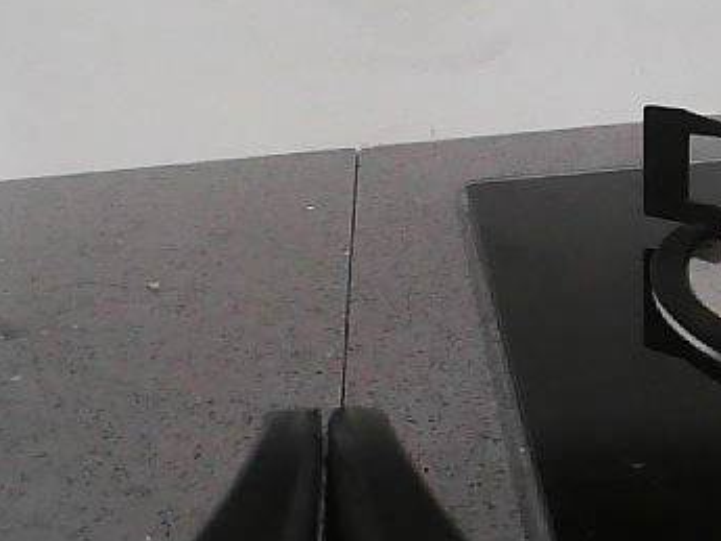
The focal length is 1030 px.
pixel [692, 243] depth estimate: 43.4 centimetres.
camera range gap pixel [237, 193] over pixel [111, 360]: 16.7 centimetres.
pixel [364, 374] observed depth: 37.3 centimetres.
